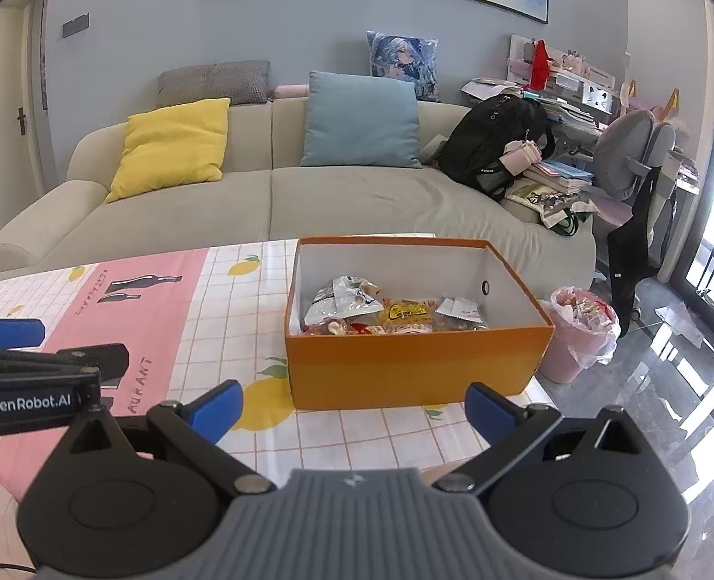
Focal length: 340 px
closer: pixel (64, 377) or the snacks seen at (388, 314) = pixel (64, 377)
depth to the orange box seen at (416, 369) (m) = 0.36
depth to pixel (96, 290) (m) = 0.57
